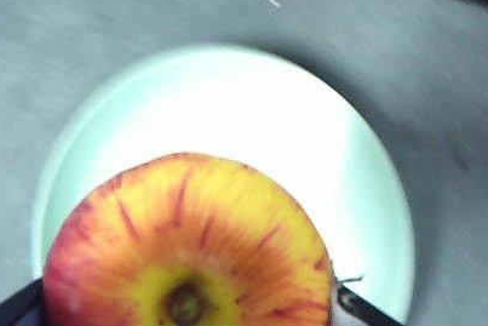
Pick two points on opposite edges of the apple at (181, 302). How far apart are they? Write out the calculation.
Actual size ≈ 6.2 cm
Edge pixels: (46, 313), (330, 291)
Size in the image = √((330 - 46)² + (313 - 291)²) = 285 px
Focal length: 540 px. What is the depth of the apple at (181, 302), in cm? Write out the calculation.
Depth = focal length · actual size / size in the image = 540 · 6.2 / 285 = 11.7 cm
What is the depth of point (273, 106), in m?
0.291
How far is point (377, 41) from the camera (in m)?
0.283
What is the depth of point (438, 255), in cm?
26.2
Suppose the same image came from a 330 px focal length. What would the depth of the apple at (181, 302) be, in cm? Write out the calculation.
Depth = focal length · actual size / size in the image = 330 · 6.2 / 285 = 7.2 cm
